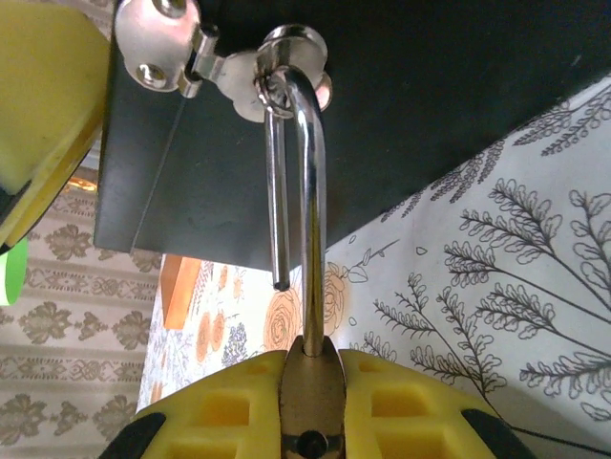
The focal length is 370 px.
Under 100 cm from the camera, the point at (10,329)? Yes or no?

yes

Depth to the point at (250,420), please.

Somewhere near 6.2 cm.

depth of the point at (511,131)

It's roughly 8.9 cm from the lens.

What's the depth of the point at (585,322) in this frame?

Somewhere near 6.7 cm.

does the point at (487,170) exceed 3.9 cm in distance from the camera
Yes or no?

yes

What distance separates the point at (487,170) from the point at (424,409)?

Straight line: 5.9 cm.

